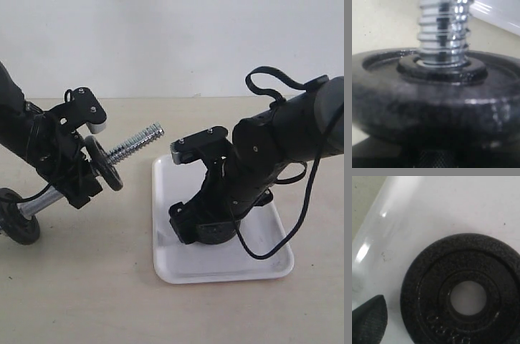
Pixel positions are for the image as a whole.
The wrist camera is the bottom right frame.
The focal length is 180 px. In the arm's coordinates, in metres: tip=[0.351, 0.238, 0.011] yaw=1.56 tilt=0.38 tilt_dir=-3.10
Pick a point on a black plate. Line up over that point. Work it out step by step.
Black plate: at (470, 255)
Where the gripper would land: (461, 301)
Offset right in the image ≈ 0.005 m
Offset up in the image ≈ 0.033 m
Image right, in the arm's axes = (cos(yaw), sin(yaw)) = (cos(1.56), sin(1.56)) = (0.011, 1.000)
Image up, in the arm's axes = (-sin(yaw), cos(yaw)) = (-1.000, 0.011)
Move = offset right * image right + offset up * image up = 0.005 * (0.011, 1.000) + 0.033 * (-1.000, 0.011) = (-0.033, 0.005) m
Goal = tip + move = (0.351, 0.238) + (-0.033, 0.005) = (0.318, 0.243) m
Distance to move = sqrt((-0.033)^2 + 0.005^2) = 0.033 m
Lined up to begin with (within 0.02 m)? 0.033 >= 0.02, so no
